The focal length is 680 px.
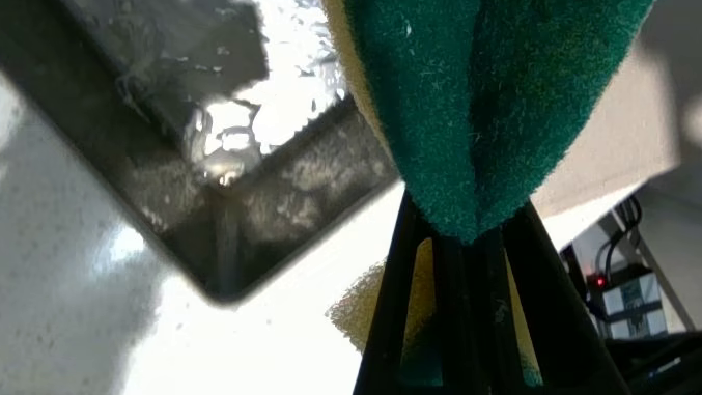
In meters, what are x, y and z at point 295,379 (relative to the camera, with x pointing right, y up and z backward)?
(-0.032, -0.105, -0.389)

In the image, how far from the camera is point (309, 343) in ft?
1.267

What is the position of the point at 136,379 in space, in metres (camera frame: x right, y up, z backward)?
(-0.115, -0.099, -0.373)

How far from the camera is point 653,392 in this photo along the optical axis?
0.481 meters

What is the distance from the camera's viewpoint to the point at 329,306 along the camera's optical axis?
0.384 m

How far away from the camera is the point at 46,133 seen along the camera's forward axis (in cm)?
34.0

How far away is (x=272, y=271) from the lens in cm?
38.7

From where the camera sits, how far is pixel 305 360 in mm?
388

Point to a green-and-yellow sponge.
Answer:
(490, 1)

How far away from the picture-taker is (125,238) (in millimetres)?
357

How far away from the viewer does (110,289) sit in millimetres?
361
